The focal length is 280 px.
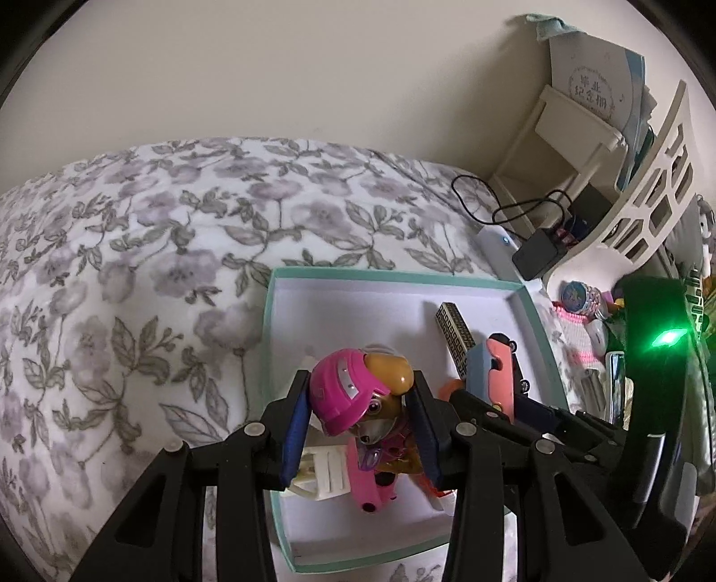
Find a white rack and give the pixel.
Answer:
(645, 178)

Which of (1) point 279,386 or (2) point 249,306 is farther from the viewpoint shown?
(2) point 249,306

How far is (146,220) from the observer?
9.56 inches

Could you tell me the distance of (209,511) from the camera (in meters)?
0.136

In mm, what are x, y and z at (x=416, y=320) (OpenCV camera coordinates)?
(58, 12, 264)

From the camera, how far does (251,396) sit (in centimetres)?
19.2

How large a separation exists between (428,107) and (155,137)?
519 mm

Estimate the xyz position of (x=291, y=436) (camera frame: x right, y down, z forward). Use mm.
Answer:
(-21, 41, 79)

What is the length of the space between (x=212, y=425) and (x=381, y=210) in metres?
0.302

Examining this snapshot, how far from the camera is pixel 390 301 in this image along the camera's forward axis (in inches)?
10.52

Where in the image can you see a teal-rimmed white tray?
(286, 528)

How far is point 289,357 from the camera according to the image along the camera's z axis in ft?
0.700

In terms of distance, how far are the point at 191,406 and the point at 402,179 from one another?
417 mm

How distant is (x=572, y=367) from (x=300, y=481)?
381mm

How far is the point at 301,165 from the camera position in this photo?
14.10 inches

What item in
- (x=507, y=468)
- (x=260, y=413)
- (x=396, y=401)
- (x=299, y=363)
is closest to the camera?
(x=507, y=468)

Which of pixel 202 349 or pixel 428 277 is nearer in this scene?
pixel 202 349

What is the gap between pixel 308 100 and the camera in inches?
14.60

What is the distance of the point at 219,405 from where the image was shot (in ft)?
0.593

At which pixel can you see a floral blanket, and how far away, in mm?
[134,268], 213 mm
